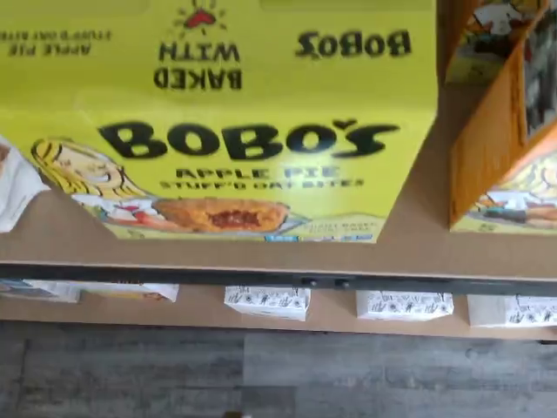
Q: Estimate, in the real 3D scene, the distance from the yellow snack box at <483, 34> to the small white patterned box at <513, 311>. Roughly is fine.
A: ~556 millimeters
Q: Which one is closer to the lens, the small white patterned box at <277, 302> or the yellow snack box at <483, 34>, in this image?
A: the yellow snack box
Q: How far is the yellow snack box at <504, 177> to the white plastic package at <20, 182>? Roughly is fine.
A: ~259 millimeters
